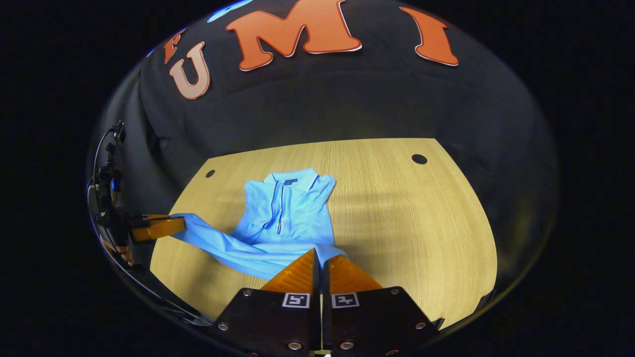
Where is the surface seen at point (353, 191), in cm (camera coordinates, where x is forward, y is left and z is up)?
(38.8, -8.8, -2.5)

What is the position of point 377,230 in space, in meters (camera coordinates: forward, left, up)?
(0.299, -0.121, -0.111)

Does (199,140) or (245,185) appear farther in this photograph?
(199,140)

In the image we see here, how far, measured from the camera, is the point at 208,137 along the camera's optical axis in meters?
0.587

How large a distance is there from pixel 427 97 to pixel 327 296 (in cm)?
56.3

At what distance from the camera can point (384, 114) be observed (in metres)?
0.439

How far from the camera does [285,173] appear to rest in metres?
0.491

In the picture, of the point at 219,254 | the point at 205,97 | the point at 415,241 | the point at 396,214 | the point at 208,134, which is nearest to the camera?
the point at 219,254

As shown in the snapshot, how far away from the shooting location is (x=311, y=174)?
457 millimetres

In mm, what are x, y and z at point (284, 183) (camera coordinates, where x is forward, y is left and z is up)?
(458, 99, -2)

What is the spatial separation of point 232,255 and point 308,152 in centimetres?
45.1

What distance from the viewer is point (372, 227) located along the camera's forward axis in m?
0.307

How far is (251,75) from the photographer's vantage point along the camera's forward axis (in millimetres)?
350

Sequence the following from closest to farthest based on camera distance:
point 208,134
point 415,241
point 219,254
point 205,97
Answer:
point 219,254 → point 415,241 → point 205,97 → point 208,134

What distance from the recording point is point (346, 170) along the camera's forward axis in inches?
17.70

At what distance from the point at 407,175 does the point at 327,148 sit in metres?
0.291

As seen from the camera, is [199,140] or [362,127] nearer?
[362,127]

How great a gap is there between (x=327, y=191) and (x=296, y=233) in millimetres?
137

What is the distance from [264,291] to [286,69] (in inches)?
20.33

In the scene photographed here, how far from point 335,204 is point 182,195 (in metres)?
0.689

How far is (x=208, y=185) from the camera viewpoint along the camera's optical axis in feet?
1.752

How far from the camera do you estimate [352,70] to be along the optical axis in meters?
0.321

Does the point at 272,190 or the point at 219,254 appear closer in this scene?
the point at 219,254
